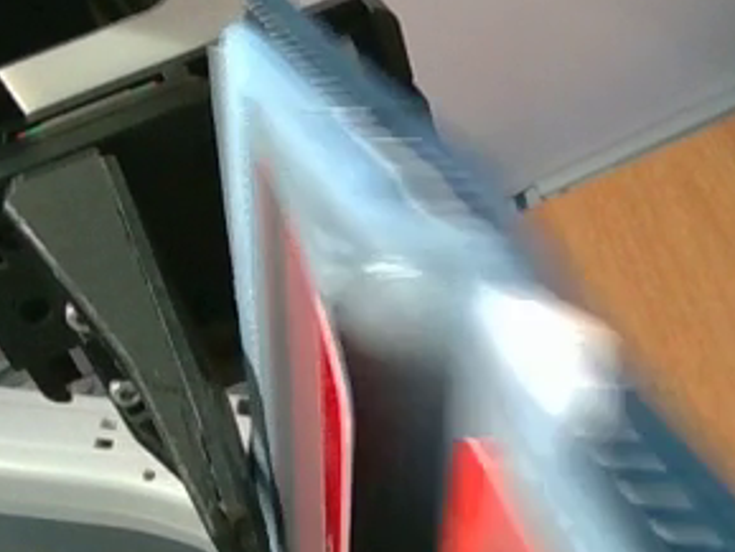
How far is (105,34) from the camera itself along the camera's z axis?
0.622ft

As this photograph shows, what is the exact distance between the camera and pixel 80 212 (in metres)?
0.17

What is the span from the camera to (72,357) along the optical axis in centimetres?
22.1

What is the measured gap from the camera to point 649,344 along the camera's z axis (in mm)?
575

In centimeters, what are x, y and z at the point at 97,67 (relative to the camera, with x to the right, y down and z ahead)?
(-5.3, -4.1, 19.4)

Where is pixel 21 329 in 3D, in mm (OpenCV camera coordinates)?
(-75, 12, 215)

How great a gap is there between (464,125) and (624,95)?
0.11 m

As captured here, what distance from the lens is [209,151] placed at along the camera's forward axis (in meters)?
0.19

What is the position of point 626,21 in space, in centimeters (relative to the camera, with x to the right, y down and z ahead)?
(17.3, -17.0, 67.2)

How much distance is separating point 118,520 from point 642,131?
0.46 meters

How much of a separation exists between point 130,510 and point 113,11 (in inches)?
12.39

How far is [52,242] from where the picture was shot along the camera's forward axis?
0.554ft

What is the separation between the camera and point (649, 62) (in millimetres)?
693

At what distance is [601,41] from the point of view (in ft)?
2.24

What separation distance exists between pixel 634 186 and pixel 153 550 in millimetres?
396

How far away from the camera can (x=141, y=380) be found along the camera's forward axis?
15.2 centimetres

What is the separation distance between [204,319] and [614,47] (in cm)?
54.0
